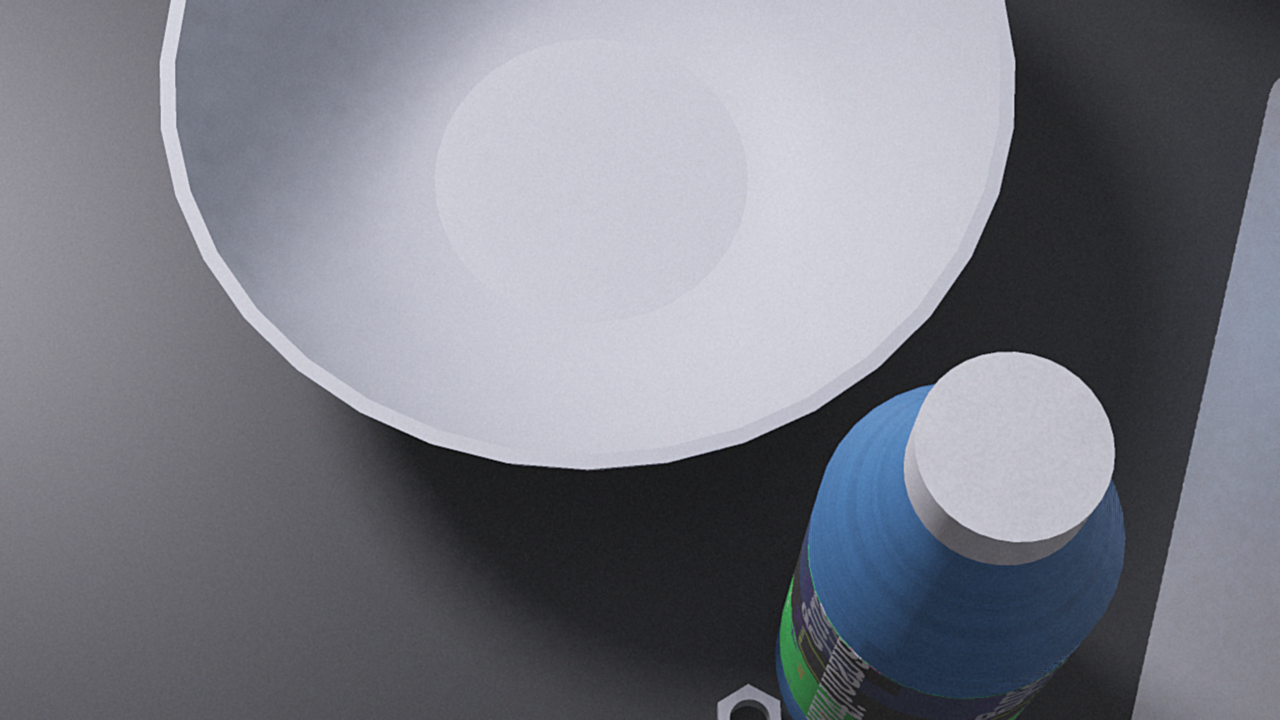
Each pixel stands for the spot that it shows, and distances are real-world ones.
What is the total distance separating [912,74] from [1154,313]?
78mm

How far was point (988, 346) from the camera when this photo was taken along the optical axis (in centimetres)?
48.3

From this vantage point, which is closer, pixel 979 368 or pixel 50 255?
pixel 979 368

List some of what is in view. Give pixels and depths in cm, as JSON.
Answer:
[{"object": "bowl", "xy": [586, 203], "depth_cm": 49.0}]

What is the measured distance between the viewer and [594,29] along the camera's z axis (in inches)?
19.89

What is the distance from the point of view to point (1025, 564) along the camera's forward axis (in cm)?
33.5

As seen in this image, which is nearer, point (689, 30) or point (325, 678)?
point (325, 678)

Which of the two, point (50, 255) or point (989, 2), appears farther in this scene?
point (50, 255)

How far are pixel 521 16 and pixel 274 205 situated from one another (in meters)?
0.081

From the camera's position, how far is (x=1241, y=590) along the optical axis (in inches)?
18.22

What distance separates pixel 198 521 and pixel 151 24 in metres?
0.123

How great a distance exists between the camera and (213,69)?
456 mm

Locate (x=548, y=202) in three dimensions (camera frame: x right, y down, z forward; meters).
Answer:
(-0.021, -0.036, 0.490)

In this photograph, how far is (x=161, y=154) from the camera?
1.633 feet

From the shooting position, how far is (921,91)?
1.542 ft

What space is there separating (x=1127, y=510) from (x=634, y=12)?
0.527 feet

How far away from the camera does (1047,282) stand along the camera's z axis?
488 millimetres

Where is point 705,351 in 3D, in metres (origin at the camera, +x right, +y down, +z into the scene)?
(0.014, -0.002, 0.472)
